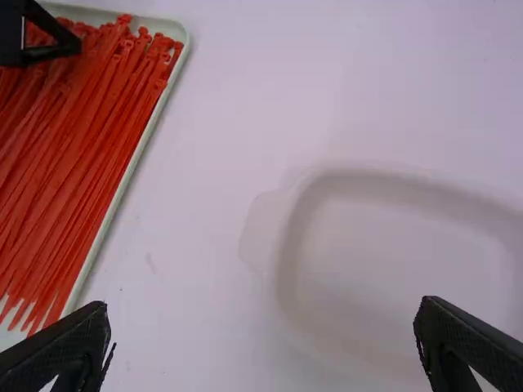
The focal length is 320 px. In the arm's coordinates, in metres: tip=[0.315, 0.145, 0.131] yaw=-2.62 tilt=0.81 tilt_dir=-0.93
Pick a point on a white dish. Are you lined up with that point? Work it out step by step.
White dish: at (349, 244)
Going straight down, the gripper lands at: (288, 316)
Offset right in the image: about 0.049 m
Offset up in the image: about 0.055 m
Image right, in the arm's axes = (cos(yaw), sin(yaw)) = (cos(-2.62), sin(-2.62)) = (-0.867, -0.498)
Image up, in the arm's axes = (-sin(yaw), cos(yaw)) = (0.498, -0.867)
Move = offset right * image right + offset up * image up = 0.049 * (-0.867, -0.498) + 0.055 * (0.498, -0.867) = (-0.015, -0.072) m
New position = tip + move = (0.315, 0.145) + (-0.015, -0.072) = (0.300, 0.073) m
Length of the move = sqrt((-0.015)^2 + (-0.072)^2) = 0.074 m
Lined up (within 0.02 m)? 0.074 >= 0.02, so no
